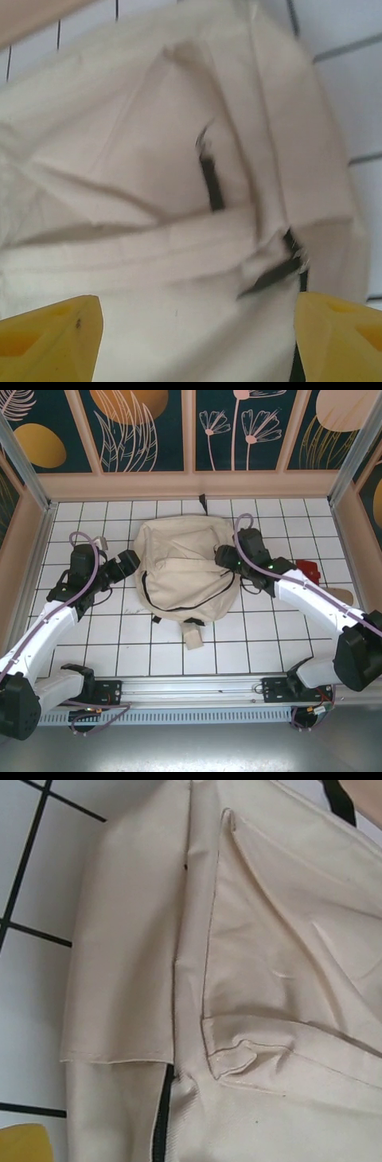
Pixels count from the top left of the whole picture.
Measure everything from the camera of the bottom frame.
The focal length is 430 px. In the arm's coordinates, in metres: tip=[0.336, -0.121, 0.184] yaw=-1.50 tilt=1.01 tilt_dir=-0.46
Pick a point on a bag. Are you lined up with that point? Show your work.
Bag: at (296, 998)
Where the gripper would land if lowered vertically: (26, 1146)
Error right in the picture ≈ 0.132 m
Error up in the picture ≈ 0.091 m
Picture right, in the arm's axes = (cos(yaw), sin(yaw)) = (cos(-1.50), sin(-1.50)) = (0.071, -0.997)
Picture up, in the arm's axes = (-sin(yaw), cos(yaw)) = (0.997, 0.071)
Move = error right × picture right + error up × picture up = 0.132 × (0.071, -0.997) + 0.091 × (0.997, 0.071) = (0.100, -0.125) m
New position = tip + move = (0.336, -0.121) + (0.100, -0.125) = (0.436, -0.246) m
Distance to move = √(0.100² + (-0.125)²) = 0.160 m
Lined up (within 0.02 m)? 0.160 ≥ 0.02, so no
